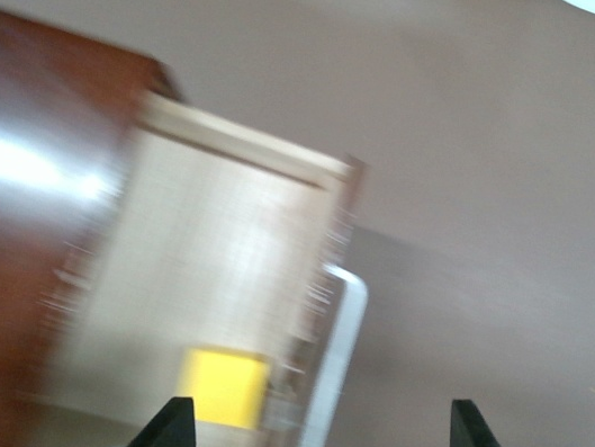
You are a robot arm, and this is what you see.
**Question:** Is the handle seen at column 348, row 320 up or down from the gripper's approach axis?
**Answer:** down

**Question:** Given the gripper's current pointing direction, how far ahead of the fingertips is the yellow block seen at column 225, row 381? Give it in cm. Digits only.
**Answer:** 16.0

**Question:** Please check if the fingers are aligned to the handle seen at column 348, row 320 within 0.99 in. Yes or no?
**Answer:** No

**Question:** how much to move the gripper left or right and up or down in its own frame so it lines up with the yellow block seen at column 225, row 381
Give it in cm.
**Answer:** 8.4 left; 4.5 down

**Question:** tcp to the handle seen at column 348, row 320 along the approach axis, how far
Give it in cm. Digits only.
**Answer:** 32.9

